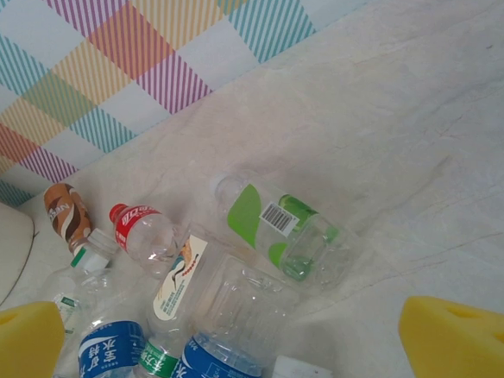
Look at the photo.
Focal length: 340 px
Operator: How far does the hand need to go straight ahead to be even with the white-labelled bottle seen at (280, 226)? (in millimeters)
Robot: 157 mm.
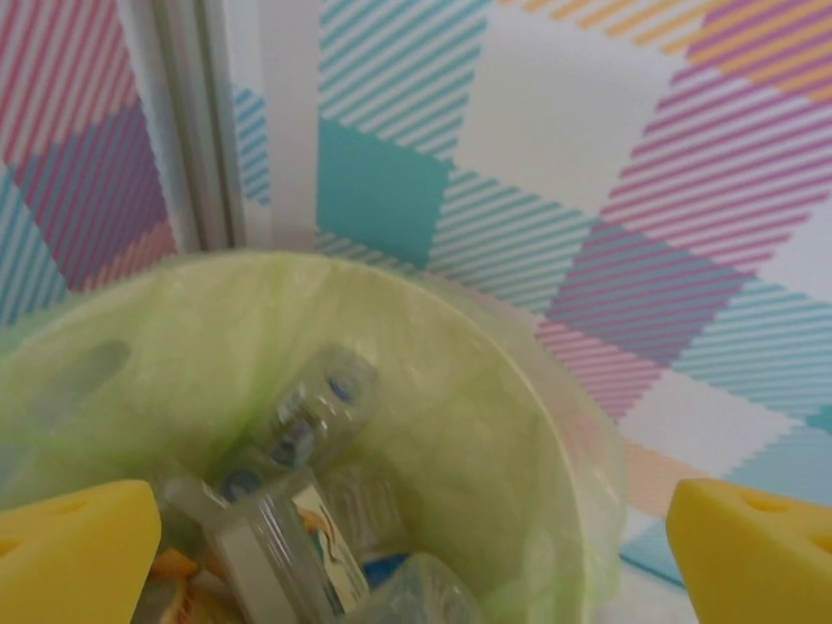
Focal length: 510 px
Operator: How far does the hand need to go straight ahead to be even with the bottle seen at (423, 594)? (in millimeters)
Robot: 86 mm.
